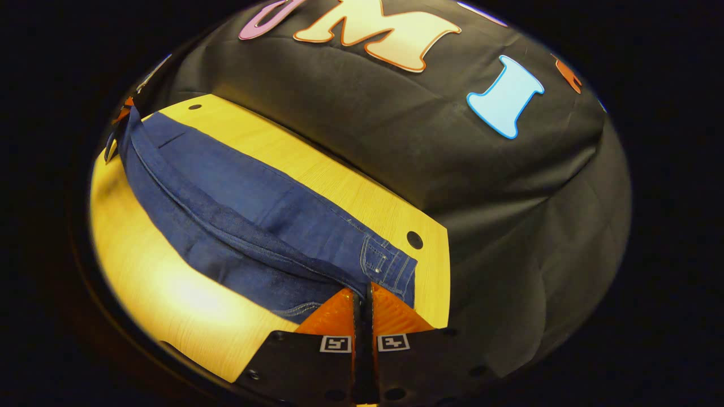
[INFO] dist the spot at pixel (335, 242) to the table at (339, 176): 0.204 meters
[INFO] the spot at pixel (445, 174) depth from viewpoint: 0.395 meters
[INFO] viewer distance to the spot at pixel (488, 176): 0.358 meters
